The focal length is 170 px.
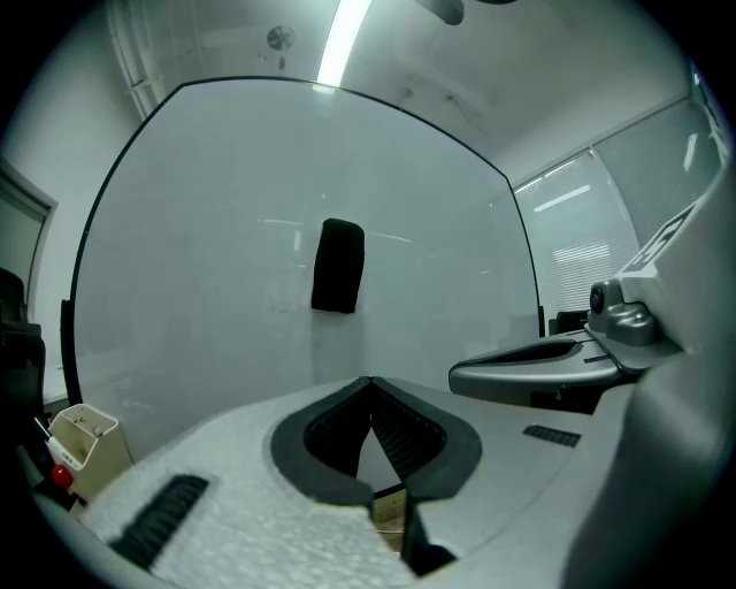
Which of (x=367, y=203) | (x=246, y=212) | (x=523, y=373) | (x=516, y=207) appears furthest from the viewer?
(x=516, y=207)

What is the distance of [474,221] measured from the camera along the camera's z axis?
1.219 feet

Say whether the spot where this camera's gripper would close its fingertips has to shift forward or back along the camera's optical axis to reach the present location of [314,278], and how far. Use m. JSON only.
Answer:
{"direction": "forward", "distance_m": 0.099}

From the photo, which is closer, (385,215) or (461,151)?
(385,215)

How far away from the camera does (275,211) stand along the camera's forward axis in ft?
0.656

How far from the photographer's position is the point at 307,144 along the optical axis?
22.9 centimetres

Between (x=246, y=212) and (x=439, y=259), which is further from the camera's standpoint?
(x=439, y=259)

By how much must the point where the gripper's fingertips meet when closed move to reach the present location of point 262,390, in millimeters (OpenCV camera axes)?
(-131, 59, 58)

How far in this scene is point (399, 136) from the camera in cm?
31.9

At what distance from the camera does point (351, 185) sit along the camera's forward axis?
0.819 ft

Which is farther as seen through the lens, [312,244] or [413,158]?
[413,158]

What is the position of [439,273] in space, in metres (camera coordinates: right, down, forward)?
(0.126, -0.036, 0.296)

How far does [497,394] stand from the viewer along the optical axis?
73mm

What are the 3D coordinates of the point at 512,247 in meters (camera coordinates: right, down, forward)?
(0.449, -0.143, 0.445)

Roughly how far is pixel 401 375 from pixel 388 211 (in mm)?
260

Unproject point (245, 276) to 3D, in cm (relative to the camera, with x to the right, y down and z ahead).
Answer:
(-14.4, -2.0, 17.8)

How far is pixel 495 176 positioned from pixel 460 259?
1.646 feet

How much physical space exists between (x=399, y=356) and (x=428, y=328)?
6.7 centimetres

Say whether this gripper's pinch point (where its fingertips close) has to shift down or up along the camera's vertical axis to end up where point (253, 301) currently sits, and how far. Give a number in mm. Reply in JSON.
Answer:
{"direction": "up", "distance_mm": 44}

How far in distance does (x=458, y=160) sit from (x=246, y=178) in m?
0.535

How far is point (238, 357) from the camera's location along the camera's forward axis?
6.43 inches

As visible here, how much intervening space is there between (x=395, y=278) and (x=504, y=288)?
0.340 meters

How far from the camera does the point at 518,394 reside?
0.206 feet

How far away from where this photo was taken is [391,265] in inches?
10.12

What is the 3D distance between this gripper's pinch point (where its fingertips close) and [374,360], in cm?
12.2

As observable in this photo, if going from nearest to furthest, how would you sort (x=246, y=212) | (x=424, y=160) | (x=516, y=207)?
(x=246, y=212), (x=424, y=160), (x=516, y=207)

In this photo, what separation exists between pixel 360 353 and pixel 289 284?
125 mm
